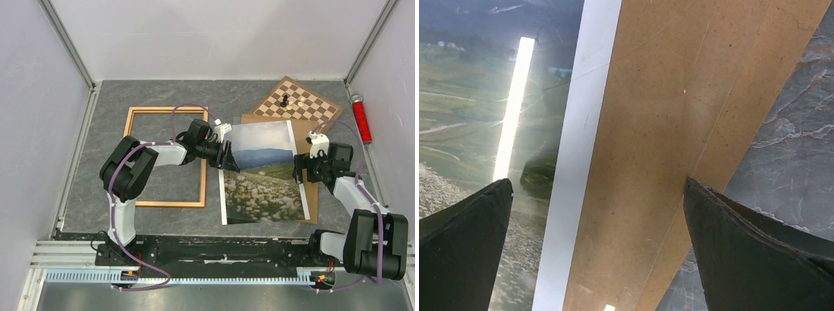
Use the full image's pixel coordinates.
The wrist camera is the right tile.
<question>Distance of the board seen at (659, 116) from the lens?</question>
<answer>about 0.154m</answer>
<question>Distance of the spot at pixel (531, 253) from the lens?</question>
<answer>about 0.167m</answer>
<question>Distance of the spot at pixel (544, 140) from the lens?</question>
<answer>about 0.154m</answer>
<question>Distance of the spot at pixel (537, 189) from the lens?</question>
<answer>about 0.159m</answer>
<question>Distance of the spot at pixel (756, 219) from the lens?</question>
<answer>about 0.098m</answer>
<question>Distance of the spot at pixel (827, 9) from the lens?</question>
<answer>about 0.164m</answer>
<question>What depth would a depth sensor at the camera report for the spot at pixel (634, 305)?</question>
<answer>about 0.182m</answer>
